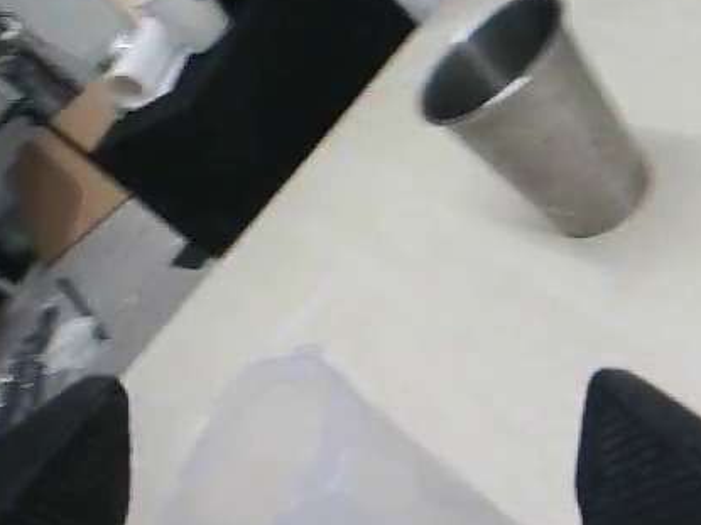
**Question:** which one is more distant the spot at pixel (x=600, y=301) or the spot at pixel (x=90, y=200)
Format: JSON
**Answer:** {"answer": "spot at pixel (x=90, y=200)"}

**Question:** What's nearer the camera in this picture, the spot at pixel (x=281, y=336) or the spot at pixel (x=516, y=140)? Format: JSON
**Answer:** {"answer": "spot at pixel (x=516, y=140)"}

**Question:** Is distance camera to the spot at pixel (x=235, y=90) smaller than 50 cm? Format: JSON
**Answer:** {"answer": false}

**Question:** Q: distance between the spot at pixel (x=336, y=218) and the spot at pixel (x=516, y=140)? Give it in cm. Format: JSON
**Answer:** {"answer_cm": 29.7}

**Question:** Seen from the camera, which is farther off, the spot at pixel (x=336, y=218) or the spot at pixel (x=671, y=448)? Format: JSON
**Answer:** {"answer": "spot at pixel (x=336, y=218)"}

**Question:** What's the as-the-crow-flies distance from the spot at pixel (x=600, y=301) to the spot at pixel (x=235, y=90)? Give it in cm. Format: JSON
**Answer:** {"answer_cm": 50.8}

